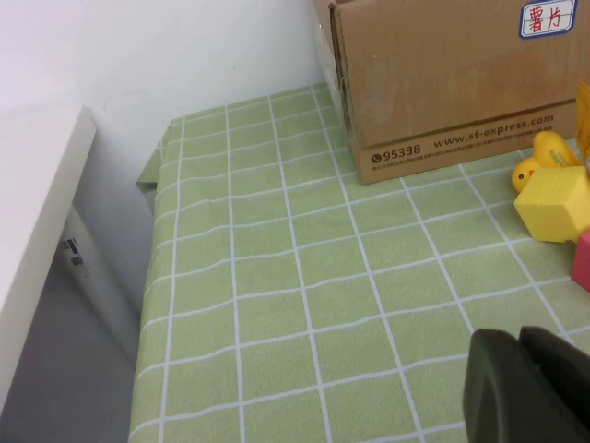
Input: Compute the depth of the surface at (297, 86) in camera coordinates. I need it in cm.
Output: Somewhere near 64.1 centimeters.
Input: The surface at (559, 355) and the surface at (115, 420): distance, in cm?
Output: I get 92.9 centimeters.
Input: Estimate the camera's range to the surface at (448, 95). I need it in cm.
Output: I'd say 42.1 centimeters.
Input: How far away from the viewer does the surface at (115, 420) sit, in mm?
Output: Roughly 914 millimeters.
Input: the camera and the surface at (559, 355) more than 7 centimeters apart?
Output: Yes.
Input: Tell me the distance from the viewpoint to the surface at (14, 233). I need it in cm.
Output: The depth is 46.1 centimeters.
